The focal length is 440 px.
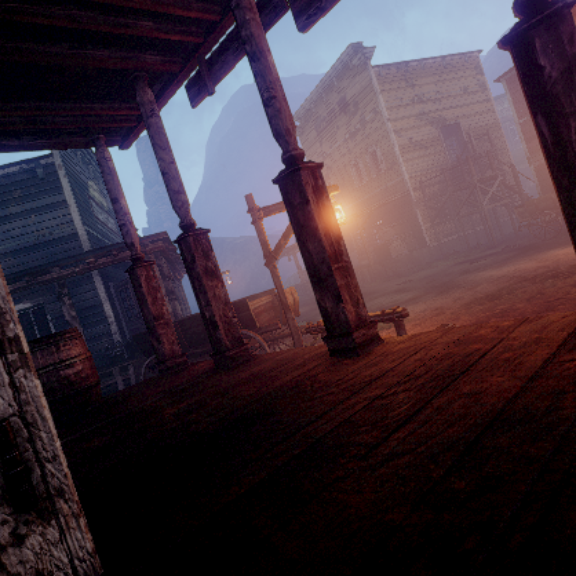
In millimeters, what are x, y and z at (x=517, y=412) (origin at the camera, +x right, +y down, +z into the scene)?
(903, 490, 1748)

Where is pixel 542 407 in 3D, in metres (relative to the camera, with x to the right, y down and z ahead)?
(0.98, 0.46, 1.72)

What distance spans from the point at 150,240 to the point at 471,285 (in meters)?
8.49

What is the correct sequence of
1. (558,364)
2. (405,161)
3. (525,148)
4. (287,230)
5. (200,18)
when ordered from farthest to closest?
(405,161)
(525,148)
(287,230)
(200,18)
(558,364)

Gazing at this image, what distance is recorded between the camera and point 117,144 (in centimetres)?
703

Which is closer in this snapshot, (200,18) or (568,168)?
(568,168)

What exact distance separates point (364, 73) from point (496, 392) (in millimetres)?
25763

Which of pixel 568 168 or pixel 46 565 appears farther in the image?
pixel 568 168

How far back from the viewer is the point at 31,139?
6154mm

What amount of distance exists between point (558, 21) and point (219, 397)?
3317mm

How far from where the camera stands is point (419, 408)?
210 cm

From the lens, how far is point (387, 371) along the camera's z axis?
112 inches

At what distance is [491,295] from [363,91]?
749 inches

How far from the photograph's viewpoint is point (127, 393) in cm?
570

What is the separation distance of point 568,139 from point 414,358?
1.53m

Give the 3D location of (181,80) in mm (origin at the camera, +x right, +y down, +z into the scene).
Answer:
(-1375, -2675, 5629)

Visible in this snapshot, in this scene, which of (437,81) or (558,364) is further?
(437,81)

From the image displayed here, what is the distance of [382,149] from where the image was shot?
25.0 m

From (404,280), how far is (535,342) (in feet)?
57.0

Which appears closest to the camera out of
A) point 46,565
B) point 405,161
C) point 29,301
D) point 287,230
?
point 46,565

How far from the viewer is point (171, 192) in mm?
5214

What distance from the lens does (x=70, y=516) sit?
4.97 ft

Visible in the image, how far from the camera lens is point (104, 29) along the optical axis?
426 centimetres
